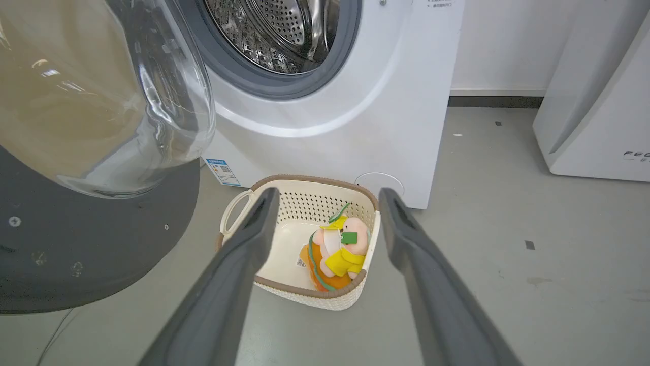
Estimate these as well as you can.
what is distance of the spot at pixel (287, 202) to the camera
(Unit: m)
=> That's 0.63 m.
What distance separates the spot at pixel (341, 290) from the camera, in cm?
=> The camera is 38 cm from the spot at pixel (341, 290).
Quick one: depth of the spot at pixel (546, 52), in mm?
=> About 687 mm from the camera.
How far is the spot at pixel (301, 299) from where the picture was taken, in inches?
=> Roughly 17 in.
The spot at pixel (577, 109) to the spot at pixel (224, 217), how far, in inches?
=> That's roughly 31 in.
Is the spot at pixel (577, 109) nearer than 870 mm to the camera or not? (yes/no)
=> Yes
